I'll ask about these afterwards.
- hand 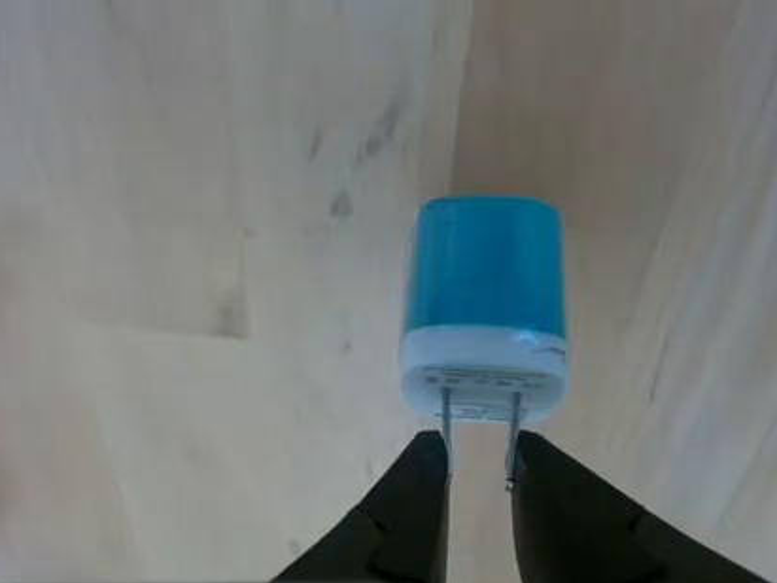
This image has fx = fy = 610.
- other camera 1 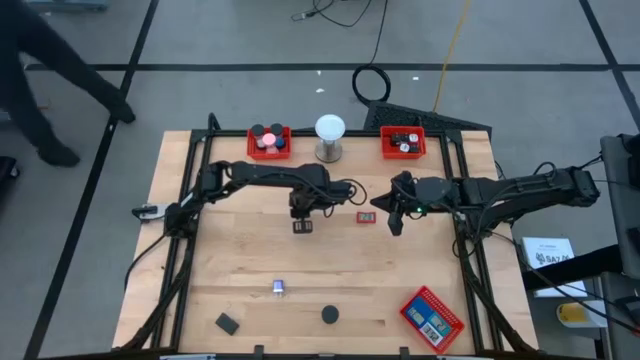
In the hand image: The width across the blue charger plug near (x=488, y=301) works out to 2.8 cm.
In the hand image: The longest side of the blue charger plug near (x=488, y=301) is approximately 4.1 cm.
